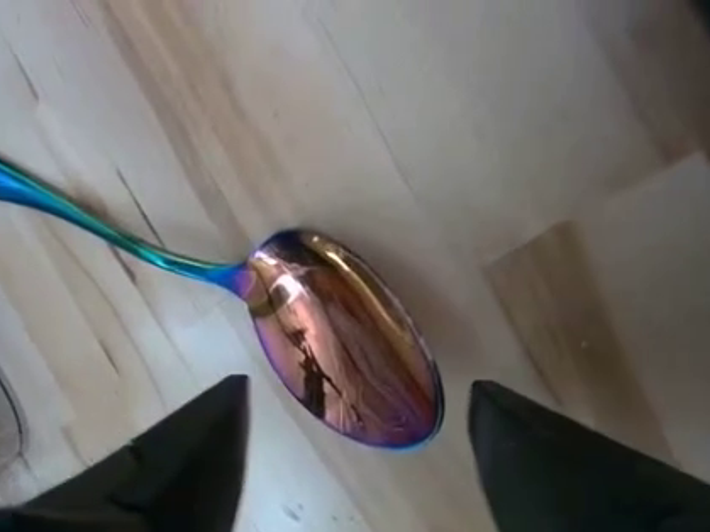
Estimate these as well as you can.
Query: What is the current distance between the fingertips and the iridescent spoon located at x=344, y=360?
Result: 9 millimeters
